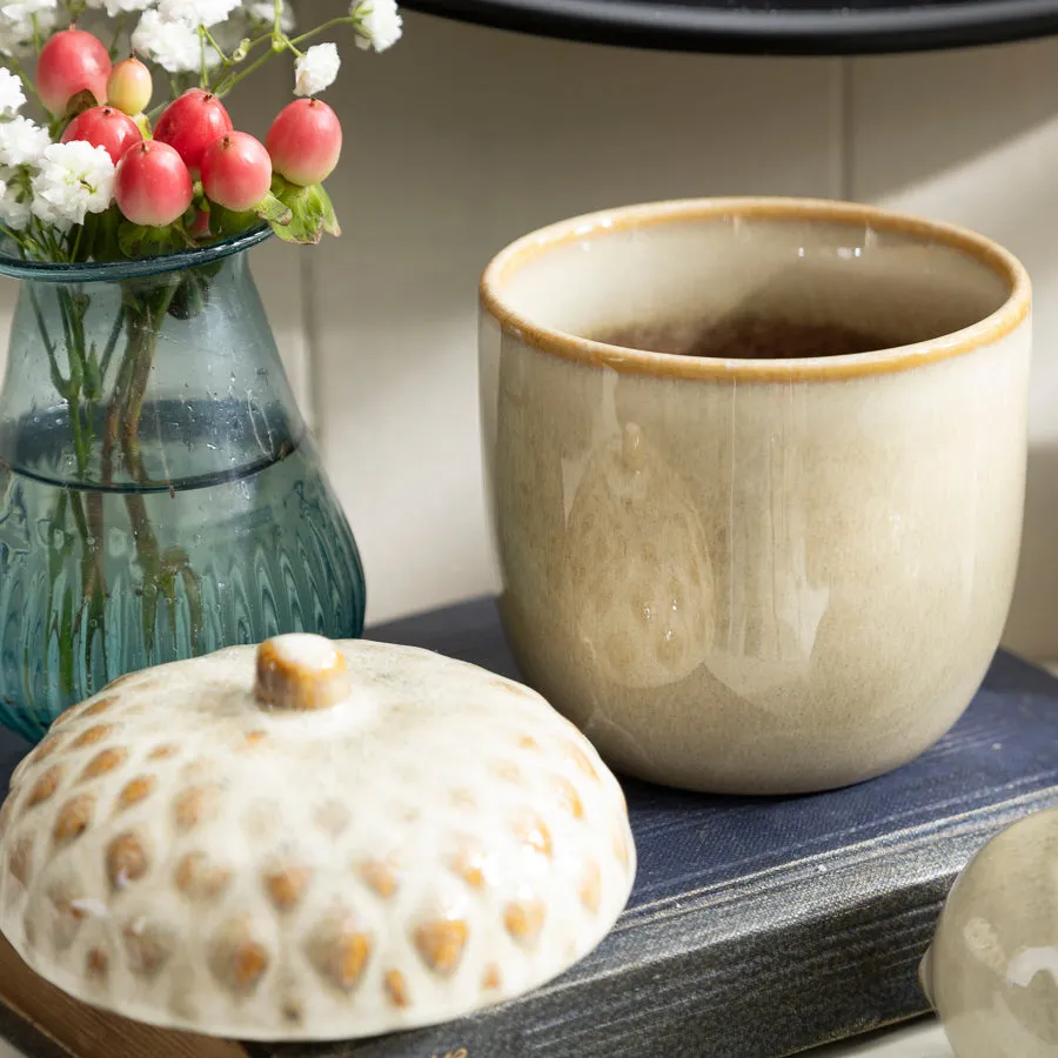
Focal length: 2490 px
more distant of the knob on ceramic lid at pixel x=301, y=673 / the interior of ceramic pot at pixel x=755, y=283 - the interior of ceramic pot
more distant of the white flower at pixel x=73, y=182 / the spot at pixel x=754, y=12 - the spot at pixel x=754, y=12
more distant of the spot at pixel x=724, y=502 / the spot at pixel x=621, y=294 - the spot at pixel x=621, y=294
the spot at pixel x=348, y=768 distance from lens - 40 cm
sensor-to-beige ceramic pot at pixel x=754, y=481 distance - 44 cm
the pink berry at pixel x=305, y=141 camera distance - 45 cm
